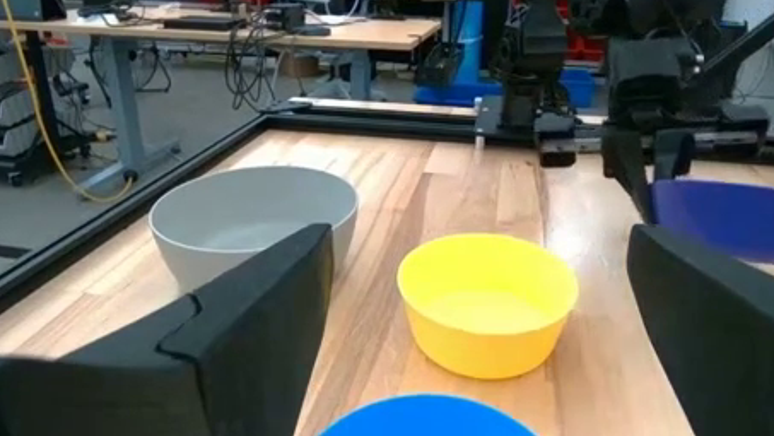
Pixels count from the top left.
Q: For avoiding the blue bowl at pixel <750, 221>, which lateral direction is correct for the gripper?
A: left
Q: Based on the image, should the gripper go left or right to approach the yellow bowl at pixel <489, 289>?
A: right
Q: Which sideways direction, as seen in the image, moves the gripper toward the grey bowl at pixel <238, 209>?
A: left
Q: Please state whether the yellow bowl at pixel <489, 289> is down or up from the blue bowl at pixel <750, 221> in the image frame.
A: down
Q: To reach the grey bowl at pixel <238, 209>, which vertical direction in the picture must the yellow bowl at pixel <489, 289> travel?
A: up
